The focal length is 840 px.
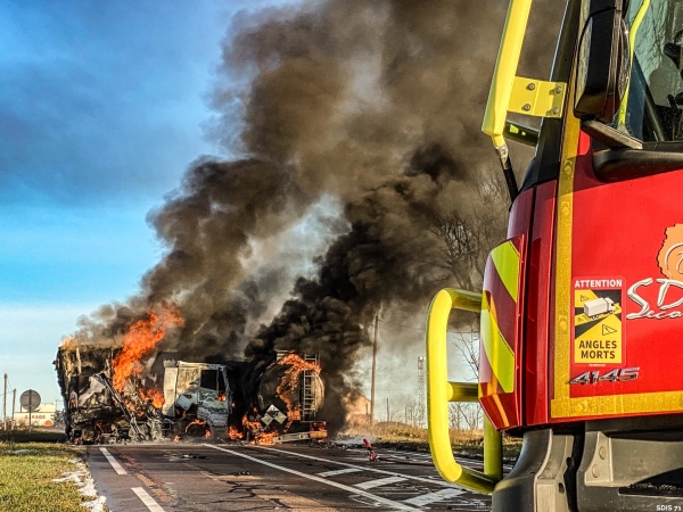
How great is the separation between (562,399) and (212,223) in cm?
3133

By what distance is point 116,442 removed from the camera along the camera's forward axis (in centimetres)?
2480

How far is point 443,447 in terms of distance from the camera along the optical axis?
2621 millimetres

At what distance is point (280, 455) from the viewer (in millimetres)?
17562

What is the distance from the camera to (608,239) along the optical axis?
7.42ft

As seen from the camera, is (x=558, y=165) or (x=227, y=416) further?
(x=227, y=416)

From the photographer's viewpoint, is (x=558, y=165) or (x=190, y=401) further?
(x=190, y=401)

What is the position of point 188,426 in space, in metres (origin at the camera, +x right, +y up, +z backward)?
(-4.64, -5.15, -25.53)

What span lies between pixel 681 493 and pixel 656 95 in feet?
3.79

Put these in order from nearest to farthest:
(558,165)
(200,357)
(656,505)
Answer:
1. (656,505)
2. (558,165)
3. (200,357)

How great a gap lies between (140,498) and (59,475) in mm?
3718

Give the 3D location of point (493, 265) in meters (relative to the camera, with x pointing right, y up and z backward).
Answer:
(0.47, -0.03, -2.59)

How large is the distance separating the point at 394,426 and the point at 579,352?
37.1 metres

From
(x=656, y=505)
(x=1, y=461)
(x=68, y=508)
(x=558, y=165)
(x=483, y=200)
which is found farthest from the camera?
(x=483, y=200)

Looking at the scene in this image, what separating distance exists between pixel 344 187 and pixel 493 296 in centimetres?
2741

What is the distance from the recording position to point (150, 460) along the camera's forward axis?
15.9 metres

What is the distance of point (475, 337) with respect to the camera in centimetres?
1166

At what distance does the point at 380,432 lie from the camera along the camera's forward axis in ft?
108

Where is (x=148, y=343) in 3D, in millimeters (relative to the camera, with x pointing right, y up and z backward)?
(-6291, -2839, -27484)

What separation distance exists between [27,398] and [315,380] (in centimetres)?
809

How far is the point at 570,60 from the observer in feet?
8.58

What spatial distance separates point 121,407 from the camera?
2491 cm

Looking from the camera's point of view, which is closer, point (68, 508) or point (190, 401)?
point (68, 508)
